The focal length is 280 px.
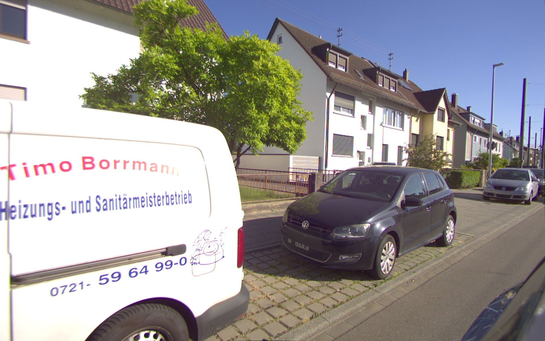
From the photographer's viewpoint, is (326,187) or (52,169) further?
(326,187)

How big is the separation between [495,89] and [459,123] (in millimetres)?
19553

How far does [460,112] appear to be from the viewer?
124ft

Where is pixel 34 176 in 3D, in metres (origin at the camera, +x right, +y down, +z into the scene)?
(-1.17, 0.04, 1.41)

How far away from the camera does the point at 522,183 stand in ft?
38.4

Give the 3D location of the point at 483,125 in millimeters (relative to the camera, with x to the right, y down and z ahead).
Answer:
(30855, -5729, 40467)

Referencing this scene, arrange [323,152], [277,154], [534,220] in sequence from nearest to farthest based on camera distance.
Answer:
[534,220] < [277,154] < [323,152]

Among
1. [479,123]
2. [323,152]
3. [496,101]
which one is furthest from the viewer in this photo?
[479,123]

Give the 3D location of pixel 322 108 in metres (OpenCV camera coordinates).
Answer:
(3.40, -3.57, 17.96)

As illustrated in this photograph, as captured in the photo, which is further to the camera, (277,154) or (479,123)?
(479,123)

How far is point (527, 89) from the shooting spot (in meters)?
27.1

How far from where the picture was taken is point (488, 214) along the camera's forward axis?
856 cm

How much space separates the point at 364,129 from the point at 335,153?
382 centimetres

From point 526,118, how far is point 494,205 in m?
24.3

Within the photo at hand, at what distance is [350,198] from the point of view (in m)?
4.12

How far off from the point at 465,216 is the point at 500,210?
268 centimetres

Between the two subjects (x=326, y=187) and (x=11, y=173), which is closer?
(x=11, y=173)

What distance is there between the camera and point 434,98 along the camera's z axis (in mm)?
27077

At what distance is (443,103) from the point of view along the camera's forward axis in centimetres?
2747

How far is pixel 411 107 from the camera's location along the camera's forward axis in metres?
25.3

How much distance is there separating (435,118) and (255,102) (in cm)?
2593

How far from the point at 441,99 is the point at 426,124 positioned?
2593 millimetres

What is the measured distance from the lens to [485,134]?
139 ft
